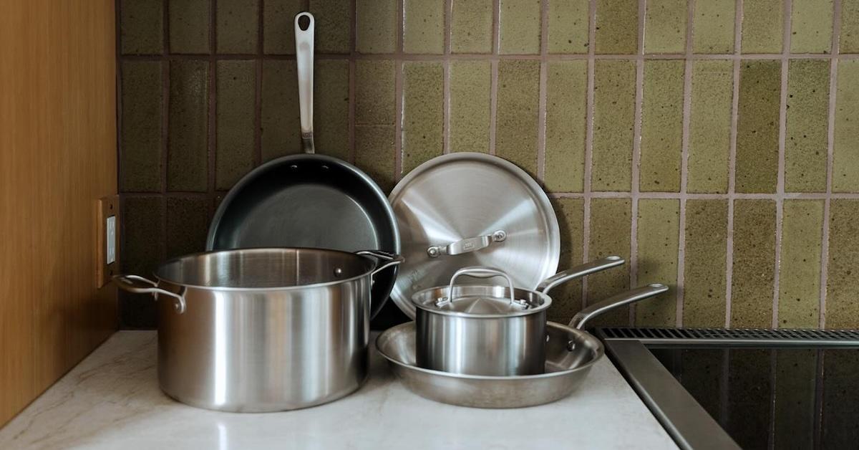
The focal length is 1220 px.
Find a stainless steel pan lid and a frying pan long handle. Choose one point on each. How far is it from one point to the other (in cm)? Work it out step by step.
Stainless steel pan lid: at (471, 223), depth ~ 177.5 cm
Frying pan long handle: at (306, 76), depth ~ 171.9 cm
Offset across the image ~ 31.2 cm
Depth offset = 177.5 - 171.9 = 5.6 cm
Total distance = sqrt(offset across the image**2 + depth offset**2) = sqrt(31.2**2 + 5.6**2) = 31.7 cm
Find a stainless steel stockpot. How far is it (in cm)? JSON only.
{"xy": [263, 326], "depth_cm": 142.0}
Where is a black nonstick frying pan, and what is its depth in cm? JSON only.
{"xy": [309, 195], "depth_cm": 176.8}
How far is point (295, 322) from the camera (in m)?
1.43
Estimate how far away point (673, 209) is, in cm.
177.5
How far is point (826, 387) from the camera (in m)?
1.59
